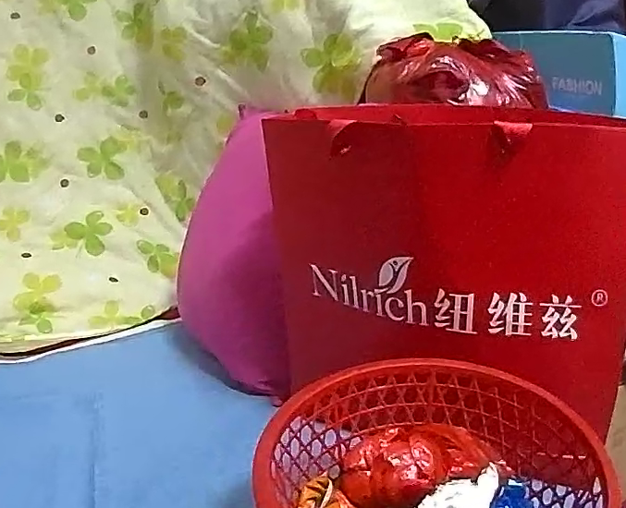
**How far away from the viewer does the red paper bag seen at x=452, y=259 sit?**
approx. 17.4 inches

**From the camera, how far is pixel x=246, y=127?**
approx. 34.7 inches

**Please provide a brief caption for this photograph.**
Shopping bag and plastic basket indoors

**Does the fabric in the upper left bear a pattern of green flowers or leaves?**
Yes, the fabric bears a green floral or leafy pattern.

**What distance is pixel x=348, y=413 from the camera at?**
approx. 16.8 inches

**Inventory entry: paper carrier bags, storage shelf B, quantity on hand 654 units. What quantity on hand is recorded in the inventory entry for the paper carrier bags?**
The recorded quantity on hand is 654 units.

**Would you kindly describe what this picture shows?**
A red Nilrich paper bag stands beside a pink, cushion-like object and behind a red plastic basket of wrapped items, with a floral fabric and a blue surface also visible.

